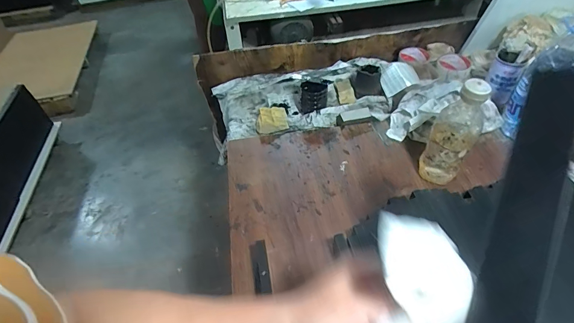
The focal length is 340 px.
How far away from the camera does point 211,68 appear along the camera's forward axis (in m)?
0.898

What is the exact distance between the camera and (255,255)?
56.2 centimetres

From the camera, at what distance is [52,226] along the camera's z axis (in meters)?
1.793

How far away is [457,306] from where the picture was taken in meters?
0.255

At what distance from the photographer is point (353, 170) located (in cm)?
68.2

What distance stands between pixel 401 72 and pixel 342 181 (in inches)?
12.83

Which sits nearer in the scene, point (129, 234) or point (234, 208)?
point (234, 208)

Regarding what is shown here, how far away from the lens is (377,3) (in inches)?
44.43

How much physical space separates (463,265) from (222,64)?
757 mm

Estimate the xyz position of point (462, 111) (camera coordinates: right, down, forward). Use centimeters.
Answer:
(28.5, -8.2, 55.5)

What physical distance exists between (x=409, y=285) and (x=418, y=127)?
50.8 cm

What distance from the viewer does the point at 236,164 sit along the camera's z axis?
70.3cm

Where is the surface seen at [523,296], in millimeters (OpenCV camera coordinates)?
(164, 94, 238)

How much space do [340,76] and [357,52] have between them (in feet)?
0.253

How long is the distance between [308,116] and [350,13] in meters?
0.576

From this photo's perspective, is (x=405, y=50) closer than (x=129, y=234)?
Yes

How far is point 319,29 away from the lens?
121.1 cm

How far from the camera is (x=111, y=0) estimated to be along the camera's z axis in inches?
94.85

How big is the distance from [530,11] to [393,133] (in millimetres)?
460

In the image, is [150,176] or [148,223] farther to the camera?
[150,176]

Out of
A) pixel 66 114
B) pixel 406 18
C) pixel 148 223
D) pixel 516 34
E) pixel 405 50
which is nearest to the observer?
pixel 516 34

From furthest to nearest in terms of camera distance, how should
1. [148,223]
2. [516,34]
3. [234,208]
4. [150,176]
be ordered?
[150,176] → [148,223] → [516,34] → [234,208]

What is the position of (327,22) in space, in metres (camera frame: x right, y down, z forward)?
(0.141, -0.480, 1.183)
